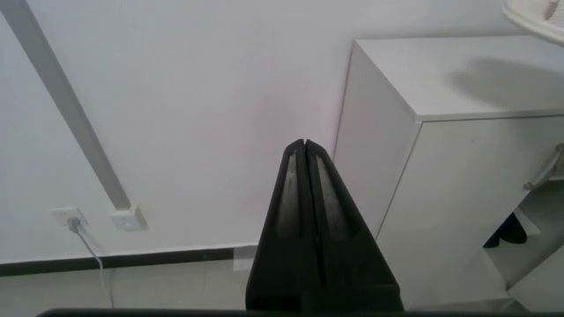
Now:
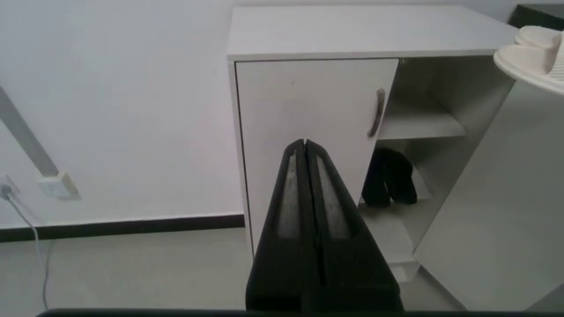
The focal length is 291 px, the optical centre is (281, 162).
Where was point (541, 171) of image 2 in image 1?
out of view
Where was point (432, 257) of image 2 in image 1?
[534, 295]
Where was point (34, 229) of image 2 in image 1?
[98, 259]
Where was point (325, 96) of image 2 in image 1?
[501, 153]
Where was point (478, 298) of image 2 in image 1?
out of view
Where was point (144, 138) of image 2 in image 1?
[227, 171]
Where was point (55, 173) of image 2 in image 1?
[128, 207]
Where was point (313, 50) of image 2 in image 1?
[509, 108]
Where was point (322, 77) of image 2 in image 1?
[508, 135]
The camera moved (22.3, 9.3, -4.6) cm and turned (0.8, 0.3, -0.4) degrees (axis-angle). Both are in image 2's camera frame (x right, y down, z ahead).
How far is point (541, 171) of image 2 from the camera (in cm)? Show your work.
Match in image 1: out of view, so can't triangulate
Estimated depth ≈ 48.4 cm
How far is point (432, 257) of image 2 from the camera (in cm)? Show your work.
Match in image 1: (534, 295)
Lens distortion: small
Corrected for the turn = (534, 295) rotated by (-0.8, -0.3, 0.4) degrees = (532, 301)
Parallax in x = 532 - 432 = 100 px
Pixels from centre = 532 - 281 = 251 px
Depth = (focal length × move right - pixels from centre × move ahead) / parallax = (291 × 22.3 - 251 × (-4.6)) / 100 = (6489.3 - (-1154.6)) / 100 = 7643.9 / 100 = 76.4 cm
